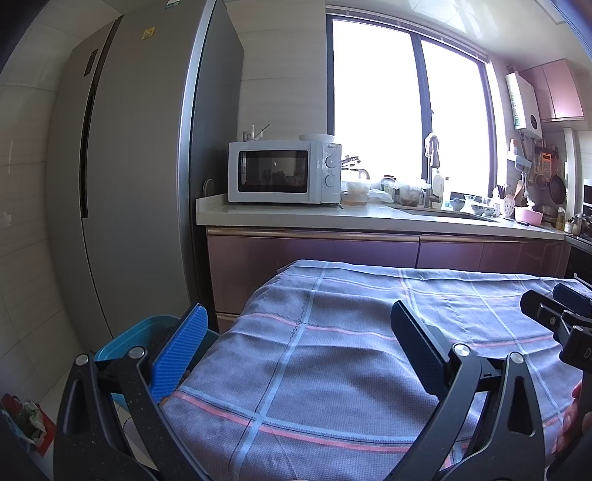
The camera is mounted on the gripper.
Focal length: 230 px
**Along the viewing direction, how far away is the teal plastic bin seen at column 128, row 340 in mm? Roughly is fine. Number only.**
282

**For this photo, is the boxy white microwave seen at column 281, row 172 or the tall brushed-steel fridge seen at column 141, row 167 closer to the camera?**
tall brushed-steel fridge

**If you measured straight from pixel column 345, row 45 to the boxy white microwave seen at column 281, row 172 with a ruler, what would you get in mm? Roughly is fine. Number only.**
1140

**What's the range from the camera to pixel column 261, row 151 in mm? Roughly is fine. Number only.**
840

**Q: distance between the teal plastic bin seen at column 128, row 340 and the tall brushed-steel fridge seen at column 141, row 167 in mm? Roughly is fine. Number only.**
521

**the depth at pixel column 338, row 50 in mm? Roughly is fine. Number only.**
1108

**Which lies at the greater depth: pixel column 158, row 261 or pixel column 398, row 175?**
pixel column 398, row 175

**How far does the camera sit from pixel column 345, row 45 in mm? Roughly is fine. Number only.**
1095

